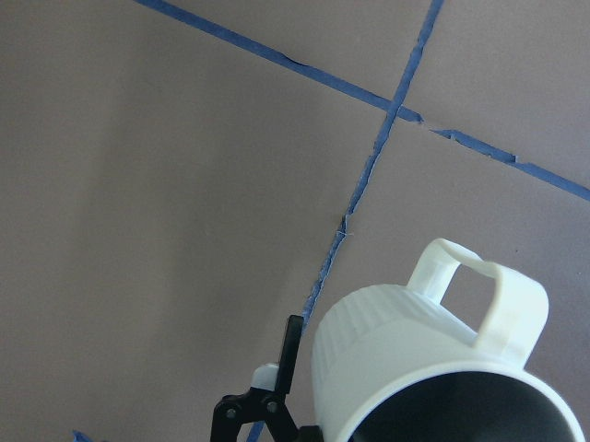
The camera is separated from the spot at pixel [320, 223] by 39.6 cm.
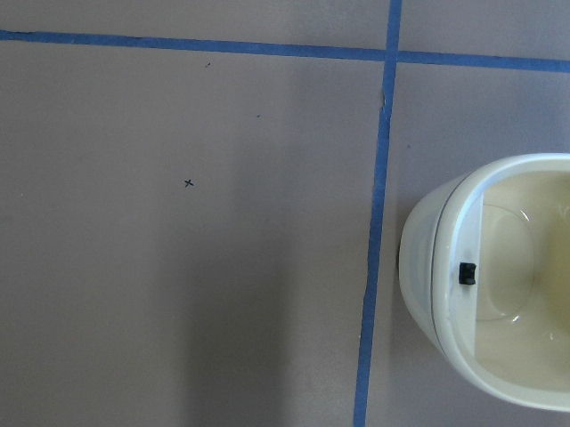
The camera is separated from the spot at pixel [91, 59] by 37.9 cm.
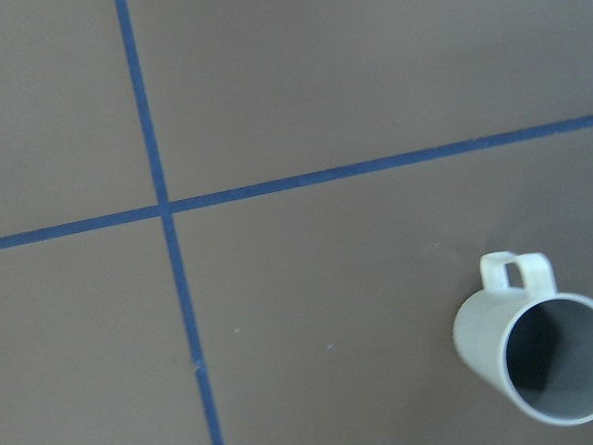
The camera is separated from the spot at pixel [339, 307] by 40.0 cm.
